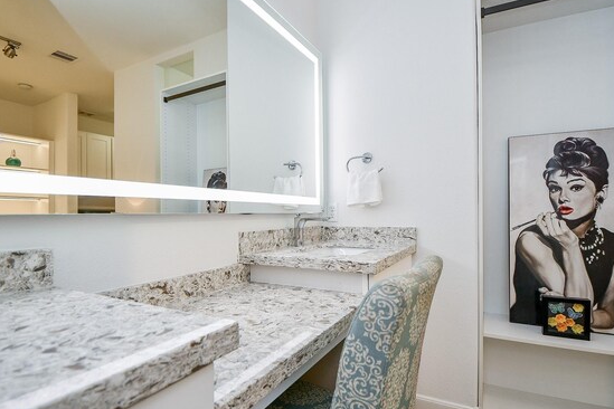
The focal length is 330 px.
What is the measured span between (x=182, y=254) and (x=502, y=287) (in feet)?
6.08

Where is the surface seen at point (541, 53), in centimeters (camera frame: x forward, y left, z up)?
(194, -141, 91)

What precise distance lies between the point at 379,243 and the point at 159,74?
1431 mm

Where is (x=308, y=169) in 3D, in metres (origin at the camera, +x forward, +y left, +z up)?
(2.11, -0.01, 0.22)

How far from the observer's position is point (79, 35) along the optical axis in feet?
3.16

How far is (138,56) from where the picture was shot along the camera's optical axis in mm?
1110

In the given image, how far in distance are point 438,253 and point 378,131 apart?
81cm

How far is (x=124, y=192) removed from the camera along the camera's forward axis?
3.44 ft

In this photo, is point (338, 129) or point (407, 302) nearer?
point (407, 302)

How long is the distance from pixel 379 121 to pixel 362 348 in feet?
5.28

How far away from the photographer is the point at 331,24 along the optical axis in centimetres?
223

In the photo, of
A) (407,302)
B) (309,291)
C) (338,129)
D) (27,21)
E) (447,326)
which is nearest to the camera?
(407,302)

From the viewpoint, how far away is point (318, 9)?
2287 mm

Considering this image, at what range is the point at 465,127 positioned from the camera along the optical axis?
69.3 inches

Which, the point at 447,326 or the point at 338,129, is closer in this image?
the point at 447,326

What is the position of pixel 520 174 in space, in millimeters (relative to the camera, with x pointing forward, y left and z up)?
(1899, -1261, 174)

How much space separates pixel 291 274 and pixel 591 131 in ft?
5.92

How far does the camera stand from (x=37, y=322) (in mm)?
548

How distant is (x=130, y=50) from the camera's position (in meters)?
1.09

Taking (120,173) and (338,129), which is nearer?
(120,173)

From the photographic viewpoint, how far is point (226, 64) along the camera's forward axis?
1469mm

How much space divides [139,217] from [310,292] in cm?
70

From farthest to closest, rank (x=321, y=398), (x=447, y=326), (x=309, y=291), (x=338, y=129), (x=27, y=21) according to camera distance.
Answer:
(x=338, y=129) > (x=447, y=326) > (x=309, y=291) > (x=321, y=398) > (x=27, y=21)
